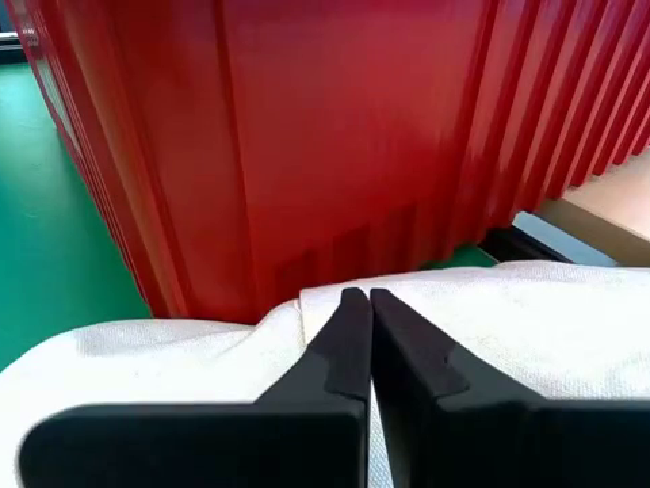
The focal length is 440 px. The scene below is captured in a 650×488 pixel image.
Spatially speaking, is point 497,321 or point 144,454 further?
point 497,321

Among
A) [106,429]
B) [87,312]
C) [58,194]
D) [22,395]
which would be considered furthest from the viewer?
[58,194]

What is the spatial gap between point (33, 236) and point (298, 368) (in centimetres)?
29.9

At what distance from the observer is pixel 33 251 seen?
28.1 cm

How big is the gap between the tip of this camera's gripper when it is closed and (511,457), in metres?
0.07

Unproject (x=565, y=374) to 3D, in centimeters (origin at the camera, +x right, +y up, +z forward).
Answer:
(7.9, -4.3, 14.4)

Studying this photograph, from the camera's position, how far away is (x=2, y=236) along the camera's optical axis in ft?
0.95

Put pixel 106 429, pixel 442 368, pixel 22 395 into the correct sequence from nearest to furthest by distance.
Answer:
pixel 106 429 → pixel 442 368 → pixel 22 395

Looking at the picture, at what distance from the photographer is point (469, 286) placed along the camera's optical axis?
6.93 inches

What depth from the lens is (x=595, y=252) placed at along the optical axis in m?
0.29

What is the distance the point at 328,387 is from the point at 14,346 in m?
0.23

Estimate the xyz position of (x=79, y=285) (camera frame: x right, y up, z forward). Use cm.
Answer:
(-14.7, -2.5, 26.0)

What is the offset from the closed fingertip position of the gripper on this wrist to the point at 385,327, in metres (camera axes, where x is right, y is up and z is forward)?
(0.002, 0.003, -0.025)

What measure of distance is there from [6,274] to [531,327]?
28.9cm

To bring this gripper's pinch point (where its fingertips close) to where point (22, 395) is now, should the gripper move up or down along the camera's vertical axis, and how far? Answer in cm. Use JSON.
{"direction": "down", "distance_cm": 2.9}

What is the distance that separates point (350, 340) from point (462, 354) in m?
0.02

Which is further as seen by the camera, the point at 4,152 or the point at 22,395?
the point at 4,152

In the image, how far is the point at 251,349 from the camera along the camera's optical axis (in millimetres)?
134

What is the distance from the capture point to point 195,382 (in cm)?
12.5

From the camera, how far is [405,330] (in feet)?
0.26

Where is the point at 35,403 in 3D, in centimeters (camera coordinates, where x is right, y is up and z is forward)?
(-8.9, -4.9, 13.4)

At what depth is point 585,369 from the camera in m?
0.15

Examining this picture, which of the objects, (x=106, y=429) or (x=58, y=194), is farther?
(x=58, y=194)

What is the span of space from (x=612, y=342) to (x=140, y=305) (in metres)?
0.23

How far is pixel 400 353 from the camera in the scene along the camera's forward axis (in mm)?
74

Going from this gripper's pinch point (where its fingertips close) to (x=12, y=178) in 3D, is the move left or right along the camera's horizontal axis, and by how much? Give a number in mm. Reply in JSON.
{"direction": "left", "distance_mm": 261}

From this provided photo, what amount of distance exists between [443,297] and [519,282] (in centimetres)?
3.4
